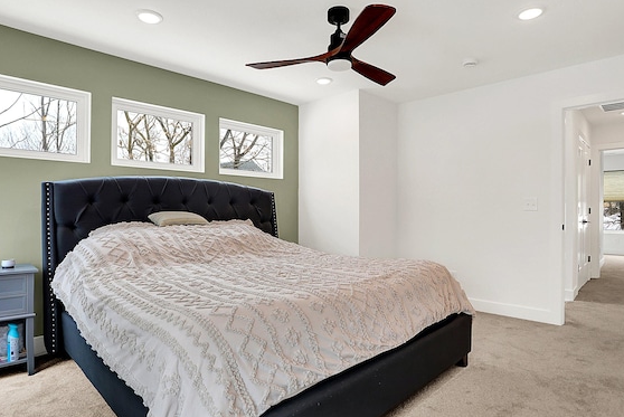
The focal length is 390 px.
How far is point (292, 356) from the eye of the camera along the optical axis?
56.5 inches

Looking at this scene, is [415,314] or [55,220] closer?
[415,314]

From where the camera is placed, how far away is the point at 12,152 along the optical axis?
9.01 ft

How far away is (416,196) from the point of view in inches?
180

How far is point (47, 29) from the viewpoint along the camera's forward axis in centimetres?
275

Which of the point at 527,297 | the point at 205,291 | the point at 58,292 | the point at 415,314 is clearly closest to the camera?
the point at 205,291

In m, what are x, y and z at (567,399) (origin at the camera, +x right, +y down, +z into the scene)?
(1.43, 1.07, 2.17)

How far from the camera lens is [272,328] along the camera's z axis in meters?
1.43

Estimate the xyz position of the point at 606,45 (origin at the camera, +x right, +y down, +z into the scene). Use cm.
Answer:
(231, -128, 298)

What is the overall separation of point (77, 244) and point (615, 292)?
5.96 m

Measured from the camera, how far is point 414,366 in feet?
6.82

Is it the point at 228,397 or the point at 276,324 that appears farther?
the point at 276,324

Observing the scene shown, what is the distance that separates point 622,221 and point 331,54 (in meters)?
9.41

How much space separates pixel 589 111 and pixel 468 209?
2317 millimetres

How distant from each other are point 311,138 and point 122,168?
84.3 inches

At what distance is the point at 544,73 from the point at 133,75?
3753mm

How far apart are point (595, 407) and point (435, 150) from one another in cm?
290

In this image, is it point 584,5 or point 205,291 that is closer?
point 205,291

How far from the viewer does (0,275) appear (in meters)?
2.38

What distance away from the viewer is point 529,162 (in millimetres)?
3727

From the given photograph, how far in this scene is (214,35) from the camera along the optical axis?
285 centimetres

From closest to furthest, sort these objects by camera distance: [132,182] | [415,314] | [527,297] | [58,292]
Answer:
[415,314]
[58,292]
[132,182]
[527,297]

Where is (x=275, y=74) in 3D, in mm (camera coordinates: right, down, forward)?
(-347, -1284, 3662)
